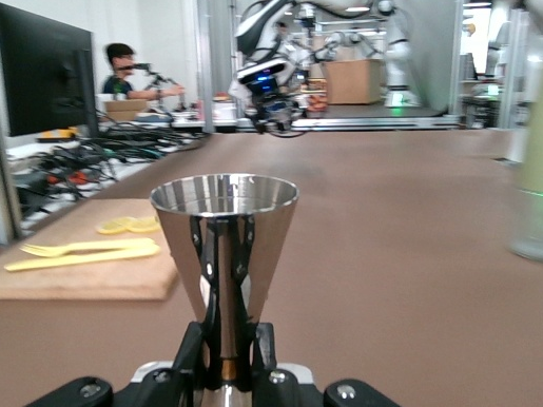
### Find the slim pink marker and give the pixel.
Not in the image.

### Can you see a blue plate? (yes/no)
No.

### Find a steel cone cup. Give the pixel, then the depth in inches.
(224, 240), 4.4 in

